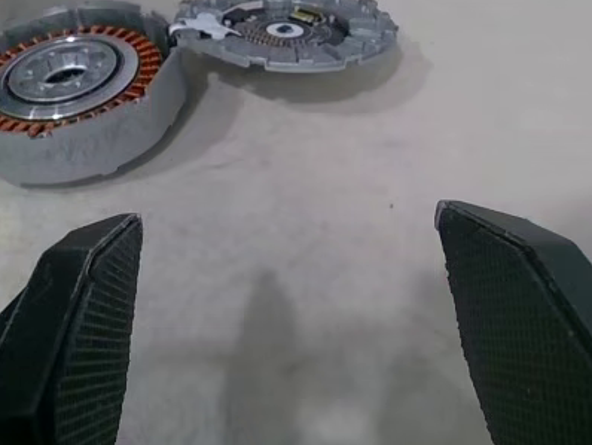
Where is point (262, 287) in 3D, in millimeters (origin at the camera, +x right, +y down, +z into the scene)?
(-8, 16, 141)

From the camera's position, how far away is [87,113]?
15.7 cm

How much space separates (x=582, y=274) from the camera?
0.073m

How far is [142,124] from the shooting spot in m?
0.162

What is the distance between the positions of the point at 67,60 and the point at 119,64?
0.018 m

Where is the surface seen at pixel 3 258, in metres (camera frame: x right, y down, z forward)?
(-0.079, 0.010, 0.151)

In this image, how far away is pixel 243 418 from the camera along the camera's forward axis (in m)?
0.119

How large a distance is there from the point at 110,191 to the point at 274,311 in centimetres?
6.5

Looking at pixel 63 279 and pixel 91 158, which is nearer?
pixel 63 279

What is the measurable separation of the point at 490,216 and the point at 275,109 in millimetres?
112

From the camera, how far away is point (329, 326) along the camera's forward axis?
5.21 inches

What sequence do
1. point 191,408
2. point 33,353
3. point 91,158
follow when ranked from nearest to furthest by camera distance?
point 33,353
point 191,408
point 91,158

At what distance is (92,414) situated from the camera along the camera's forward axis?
2.82 inches

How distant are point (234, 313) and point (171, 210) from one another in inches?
1.63

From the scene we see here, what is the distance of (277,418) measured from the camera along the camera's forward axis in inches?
4.69

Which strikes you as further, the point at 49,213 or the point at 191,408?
the point at 49,213

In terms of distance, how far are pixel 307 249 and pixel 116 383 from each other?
69 millimetres

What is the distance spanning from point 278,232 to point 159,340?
42 mm

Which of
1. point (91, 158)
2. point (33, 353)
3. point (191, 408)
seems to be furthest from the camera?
point (91, 158)

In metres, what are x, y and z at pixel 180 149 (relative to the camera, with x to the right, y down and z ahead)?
(-0.036, -0.023, 0.181)

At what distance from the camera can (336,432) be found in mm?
115

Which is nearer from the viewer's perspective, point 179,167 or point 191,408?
point 191,408

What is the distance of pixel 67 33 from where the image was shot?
18.8 cm
